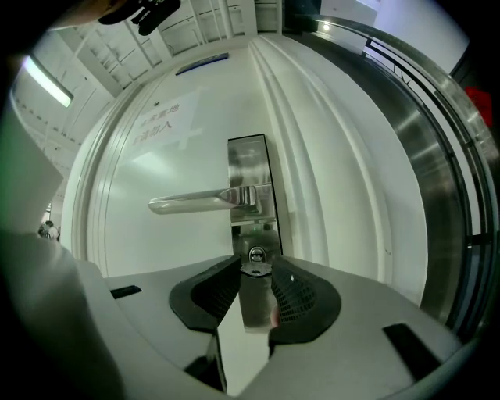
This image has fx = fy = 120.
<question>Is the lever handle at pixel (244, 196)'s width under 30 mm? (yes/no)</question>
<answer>yes</answer>
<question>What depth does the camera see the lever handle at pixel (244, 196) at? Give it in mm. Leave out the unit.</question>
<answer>115</answer>
